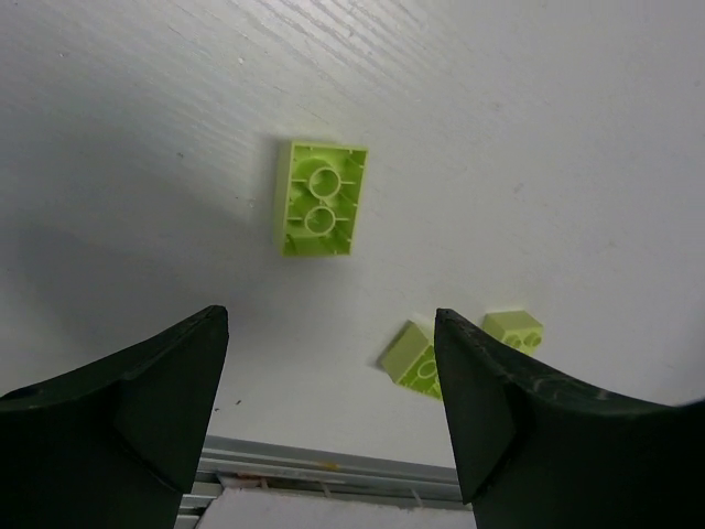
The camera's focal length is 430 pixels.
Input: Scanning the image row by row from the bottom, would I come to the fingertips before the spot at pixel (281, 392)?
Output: No.
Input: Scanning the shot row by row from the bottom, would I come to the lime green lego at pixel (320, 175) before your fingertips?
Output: No.
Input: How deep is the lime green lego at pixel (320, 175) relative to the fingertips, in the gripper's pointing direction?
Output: About 5.5 cm.
